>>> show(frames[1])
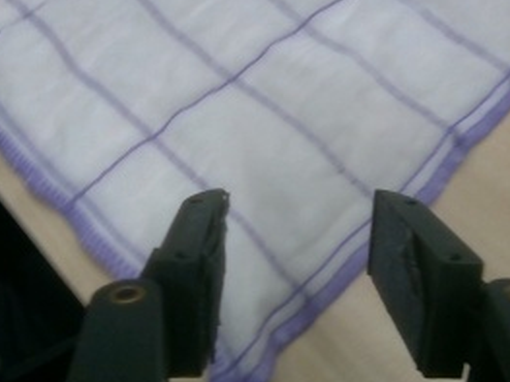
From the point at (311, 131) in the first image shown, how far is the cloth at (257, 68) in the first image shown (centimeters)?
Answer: 3.8cm
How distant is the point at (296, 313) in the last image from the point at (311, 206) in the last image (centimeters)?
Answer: 3.9cm
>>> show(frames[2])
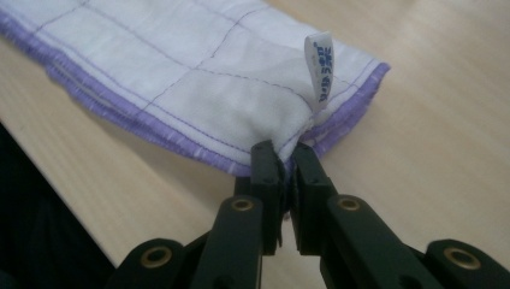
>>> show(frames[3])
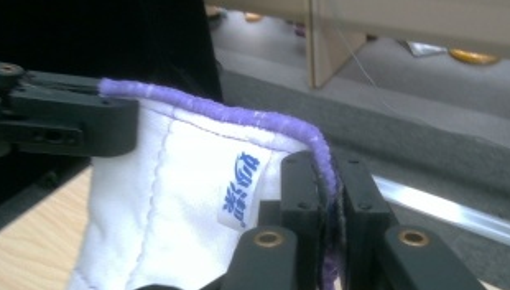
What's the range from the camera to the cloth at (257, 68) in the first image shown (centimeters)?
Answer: 18.2cm
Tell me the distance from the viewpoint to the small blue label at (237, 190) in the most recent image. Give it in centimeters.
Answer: 12.1cm
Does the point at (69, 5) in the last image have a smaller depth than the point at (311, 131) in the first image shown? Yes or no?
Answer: no
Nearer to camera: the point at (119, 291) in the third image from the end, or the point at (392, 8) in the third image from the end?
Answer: the point at (119, 291) in the third image from the end
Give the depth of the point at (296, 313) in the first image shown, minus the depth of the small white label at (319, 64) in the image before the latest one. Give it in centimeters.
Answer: 4.4cm
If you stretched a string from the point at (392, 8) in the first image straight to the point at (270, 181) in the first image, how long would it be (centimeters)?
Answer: 10.9cm
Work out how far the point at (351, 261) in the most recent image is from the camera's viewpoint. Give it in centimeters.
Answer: 7.3cm
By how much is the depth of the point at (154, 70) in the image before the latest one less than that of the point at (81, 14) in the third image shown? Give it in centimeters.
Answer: 104.1cm
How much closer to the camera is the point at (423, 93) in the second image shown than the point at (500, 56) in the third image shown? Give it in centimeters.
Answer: 103.8cm
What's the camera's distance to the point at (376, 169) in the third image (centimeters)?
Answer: 133.7cm
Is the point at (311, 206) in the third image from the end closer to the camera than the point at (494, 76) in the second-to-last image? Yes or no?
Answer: yes
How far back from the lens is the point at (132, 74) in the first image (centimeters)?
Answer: 18.0cm
